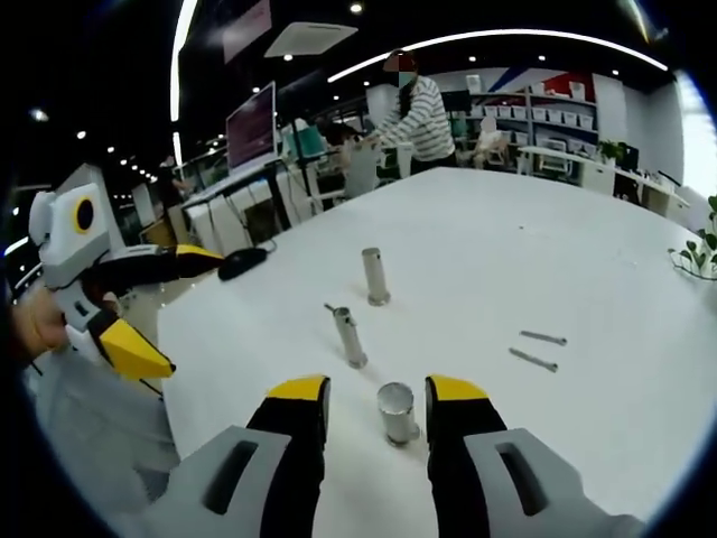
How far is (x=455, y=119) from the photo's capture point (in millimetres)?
3260

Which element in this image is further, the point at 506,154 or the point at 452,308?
the point at 506,154

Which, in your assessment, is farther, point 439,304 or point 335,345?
point 439,304

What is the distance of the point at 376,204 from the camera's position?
0.62m

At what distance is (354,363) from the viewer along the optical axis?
0.20 metres

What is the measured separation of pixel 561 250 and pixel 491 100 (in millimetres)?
5303

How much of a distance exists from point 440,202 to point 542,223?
260mm

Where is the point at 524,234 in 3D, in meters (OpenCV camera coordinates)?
(0.276, -0.070, 0.356)

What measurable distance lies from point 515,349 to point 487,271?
0.431 feet

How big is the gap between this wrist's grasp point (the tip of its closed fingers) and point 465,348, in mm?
113

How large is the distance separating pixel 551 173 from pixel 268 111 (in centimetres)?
395.0

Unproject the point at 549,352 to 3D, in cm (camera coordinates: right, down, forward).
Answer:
(16.8, 7.4, 16.7)

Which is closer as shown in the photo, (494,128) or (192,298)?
(192,298)

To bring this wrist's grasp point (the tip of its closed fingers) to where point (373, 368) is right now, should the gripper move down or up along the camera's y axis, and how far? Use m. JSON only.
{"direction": "down", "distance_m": 0.023}

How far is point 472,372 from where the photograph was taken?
17.7cm

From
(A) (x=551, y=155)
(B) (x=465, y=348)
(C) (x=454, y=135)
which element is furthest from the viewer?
(C) (x=454, y=135)

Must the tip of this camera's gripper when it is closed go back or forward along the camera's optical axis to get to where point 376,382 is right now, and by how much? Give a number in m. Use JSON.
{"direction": "forward", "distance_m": 0.062}

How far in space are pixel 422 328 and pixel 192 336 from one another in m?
0.32

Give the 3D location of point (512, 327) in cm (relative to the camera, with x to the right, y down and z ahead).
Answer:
(14.4, 5.4, 20.5)

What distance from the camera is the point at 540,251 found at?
1.006ft

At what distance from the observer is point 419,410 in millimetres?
158

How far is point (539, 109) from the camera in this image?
281.1 cm

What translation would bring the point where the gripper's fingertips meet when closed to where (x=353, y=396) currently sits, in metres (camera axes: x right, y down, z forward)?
(-0.018, 0.040, 0.054)

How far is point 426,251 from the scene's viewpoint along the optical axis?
1.186 feet

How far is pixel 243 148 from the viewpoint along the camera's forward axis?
635 mm

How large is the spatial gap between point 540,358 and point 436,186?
25.30 inches

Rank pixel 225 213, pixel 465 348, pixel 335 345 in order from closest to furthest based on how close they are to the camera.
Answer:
pixel 465 348, pixel 335 345, pixel 225 213
